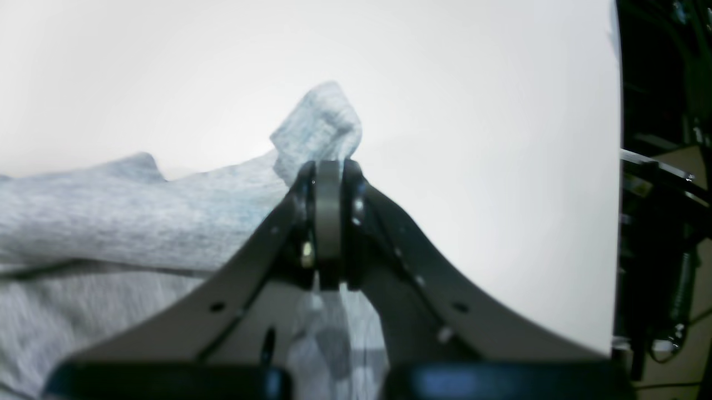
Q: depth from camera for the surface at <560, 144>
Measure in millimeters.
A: 320 millimeters.
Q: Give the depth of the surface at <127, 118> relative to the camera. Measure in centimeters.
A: About 23 centimeters.
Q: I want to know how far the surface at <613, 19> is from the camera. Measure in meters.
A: Close to 0.36 meters.
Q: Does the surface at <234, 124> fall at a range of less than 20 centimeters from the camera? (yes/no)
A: no
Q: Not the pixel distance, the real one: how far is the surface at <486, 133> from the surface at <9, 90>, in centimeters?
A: The distance is about 39 centimeters.
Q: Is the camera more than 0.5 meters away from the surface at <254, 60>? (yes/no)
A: no
